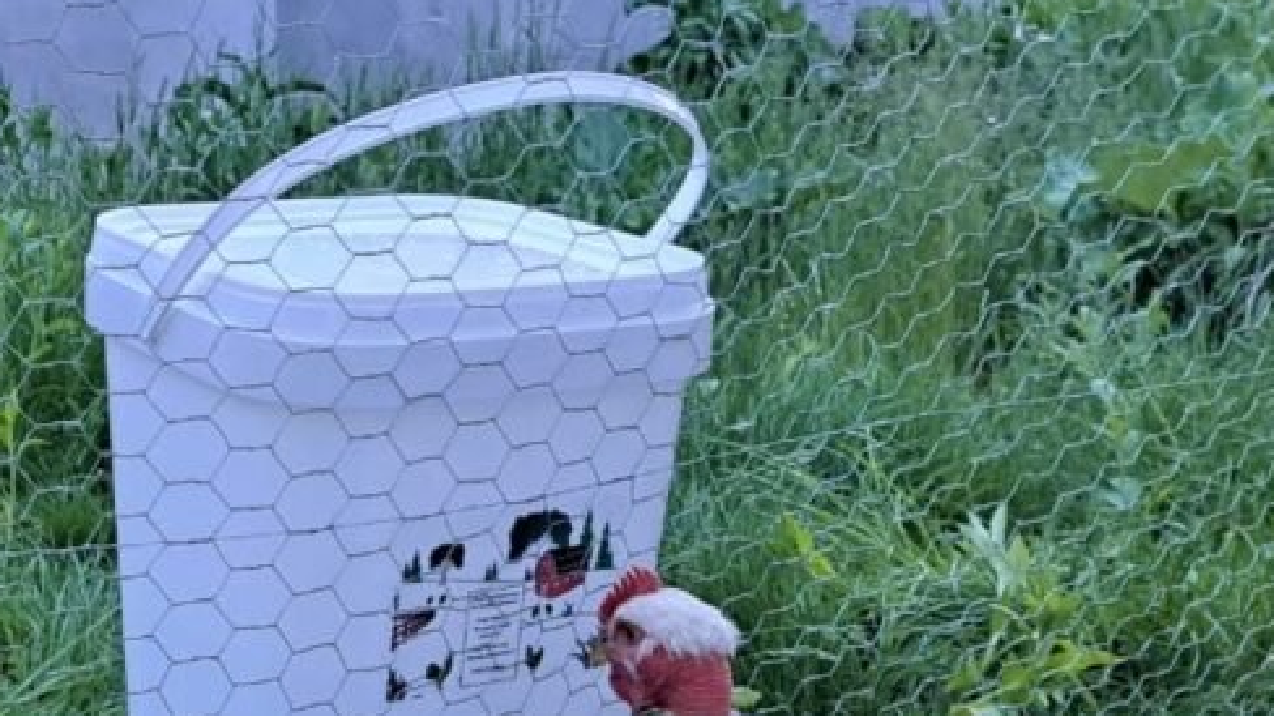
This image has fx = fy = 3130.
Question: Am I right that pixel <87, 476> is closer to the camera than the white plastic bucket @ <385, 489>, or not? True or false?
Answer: False.

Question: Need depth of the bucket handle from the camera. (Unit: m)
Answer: ~1.55 metres.

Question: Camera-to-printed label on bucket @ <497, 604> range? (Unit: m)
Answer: ~1.69 metres.

